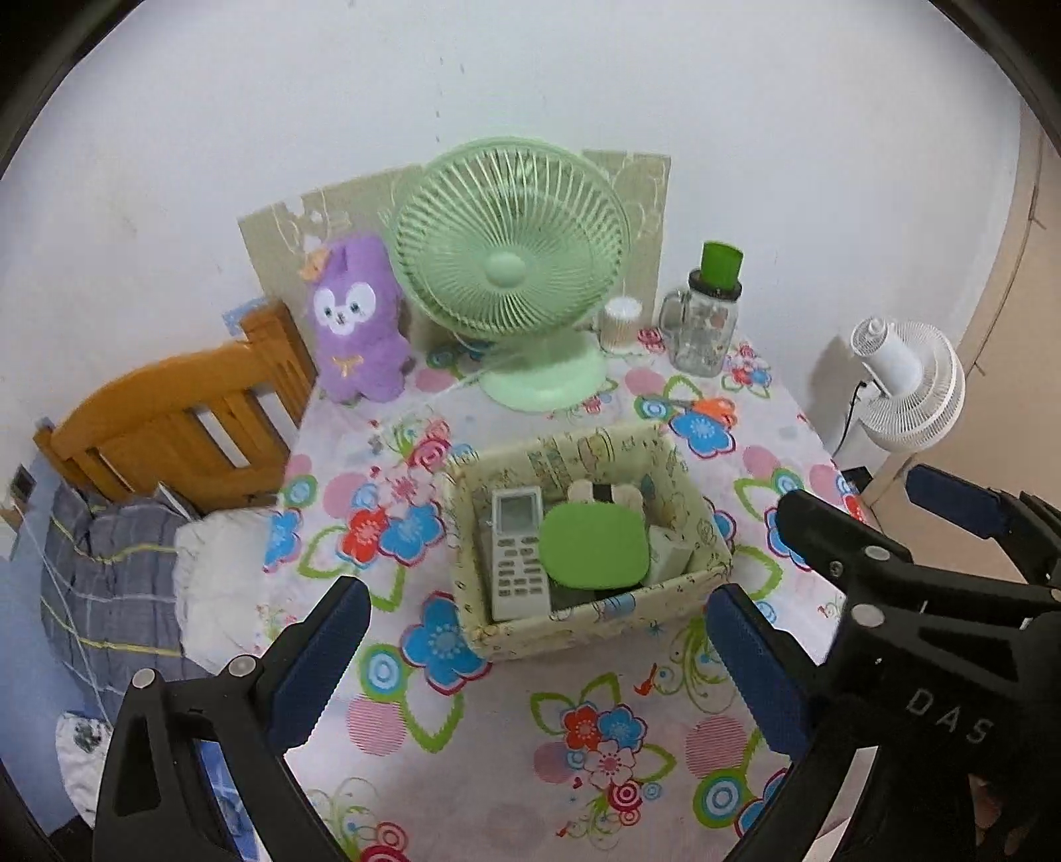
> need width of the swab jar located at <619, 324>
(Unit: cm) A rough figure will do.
Approx. 6 centimeters
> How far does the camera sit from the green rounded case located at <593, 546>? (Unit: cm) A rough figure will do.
Approx. 32 centimeters
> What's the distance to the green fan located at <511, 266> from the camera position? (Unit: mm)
Approx. 308 millimeters
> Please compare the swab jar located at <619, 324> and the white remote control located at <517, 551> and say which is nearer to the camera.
The white remote control
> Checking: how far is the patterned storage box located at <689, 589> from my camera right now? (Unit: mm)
Approx. 259 millimeters
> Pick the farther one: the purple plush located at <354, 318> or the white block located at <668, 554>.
The purple plush
